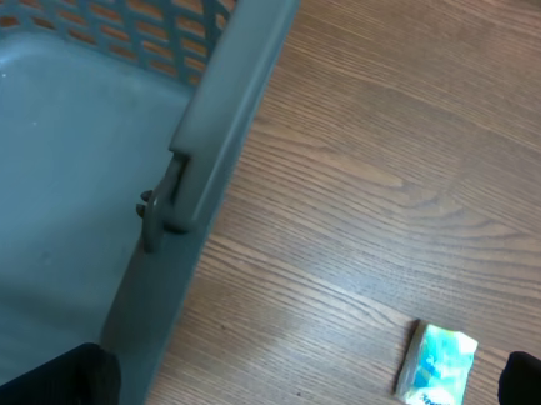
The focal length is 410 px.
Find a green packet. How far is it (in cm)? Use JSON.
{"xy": [437, 363], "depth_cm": 35.2}
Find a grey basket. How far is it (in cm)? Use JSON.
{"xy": [60, 88], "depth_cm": 37.8}
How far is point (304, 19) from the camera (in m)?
0.418
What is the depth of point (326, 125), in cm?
40.5
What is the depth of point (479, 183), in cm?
41.5
